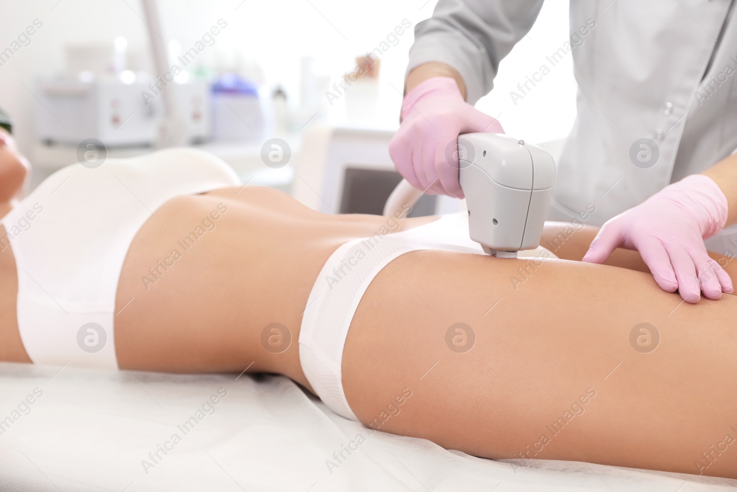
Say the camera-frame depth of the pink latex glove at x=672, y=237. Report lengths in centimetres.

87.4 cm

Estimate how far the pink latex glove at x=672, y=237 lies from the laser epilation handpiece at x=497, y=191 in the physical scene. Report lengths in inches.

8.1 in

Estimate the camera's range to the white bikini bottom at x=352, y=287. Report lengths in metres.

0.866 m

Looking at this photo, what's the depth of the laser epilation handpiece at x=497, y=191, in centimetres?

82.8 cm

